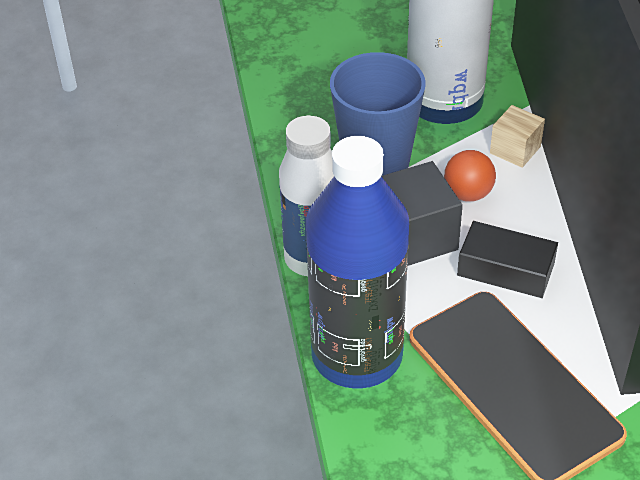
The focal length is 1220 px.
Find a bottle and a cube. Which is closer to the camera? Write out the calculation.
Bottle: pixel (357, 269), depth: about 74.2 cm
Cube: pixel (517, 136), depth: about 95.6 cm
Comparison: 74.2 < 95.6
Closer to the camera: bottle
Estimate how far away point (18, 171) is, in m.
2.275
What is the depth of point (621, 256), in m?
0.795
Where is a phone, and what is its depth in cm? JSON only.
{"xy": [517, 388], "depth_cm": 81.8}
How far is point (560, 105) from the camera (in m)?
0.923
